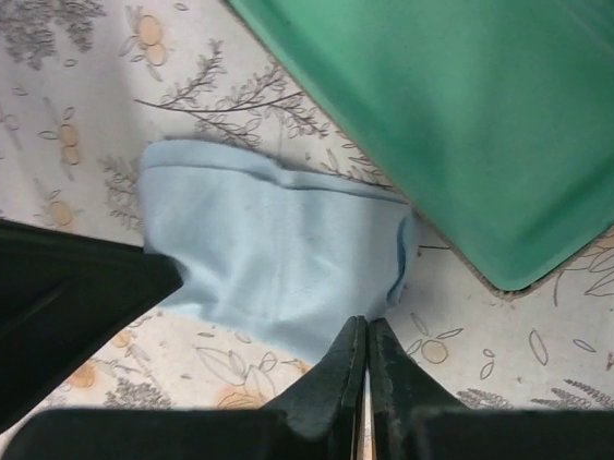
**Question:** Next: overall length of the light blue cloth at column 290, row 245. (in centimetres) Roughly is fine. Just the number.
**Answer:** 10

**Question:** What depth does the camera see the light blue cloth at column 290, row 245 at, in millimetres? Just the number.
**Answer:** 167

